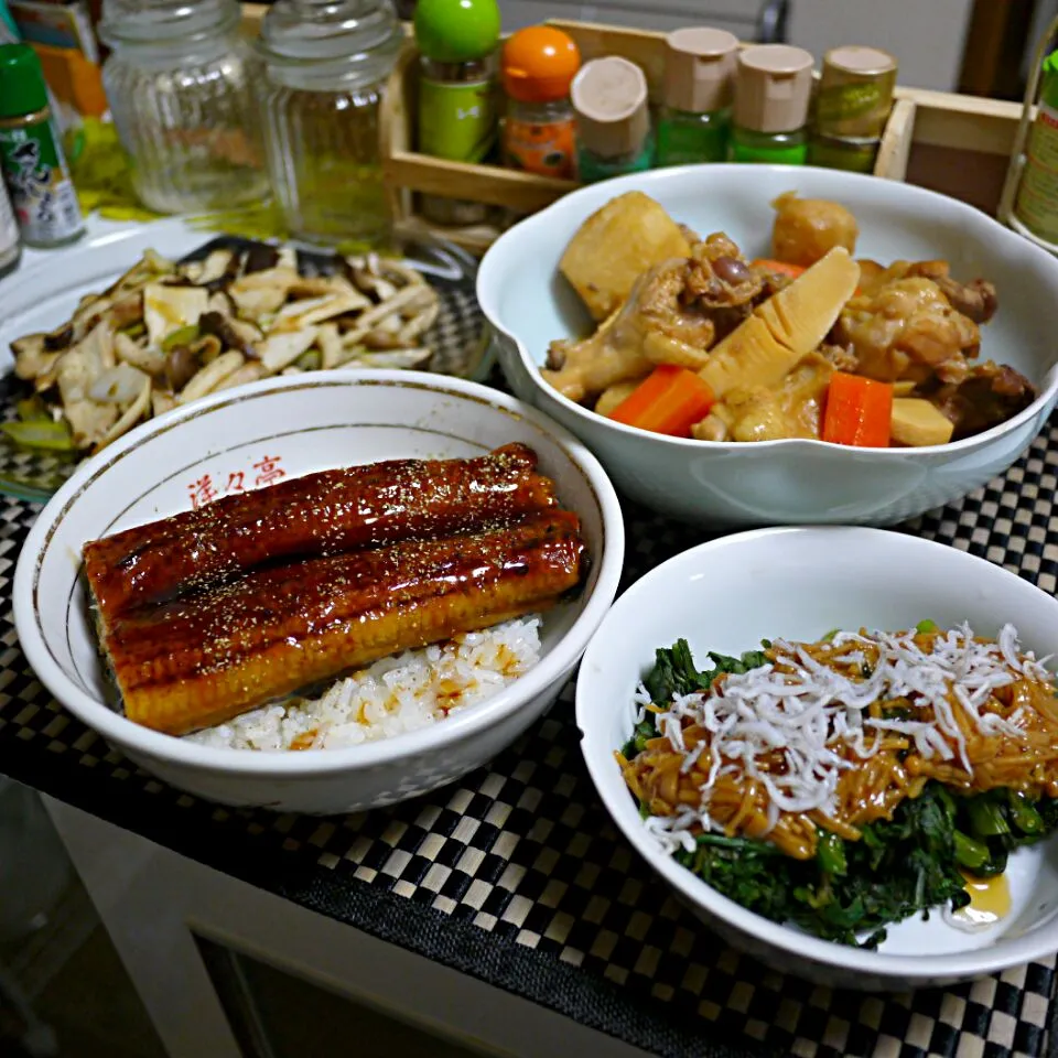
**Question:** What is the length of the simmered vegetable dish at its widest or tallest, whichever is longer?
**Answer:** 16.4 cm

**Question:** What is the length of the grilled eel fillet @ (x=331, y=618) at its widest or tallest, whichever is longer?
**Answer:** 14.7 cm

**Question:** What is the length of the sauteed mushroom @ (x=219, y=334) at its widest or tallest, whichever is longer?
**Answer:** 16.6 cm

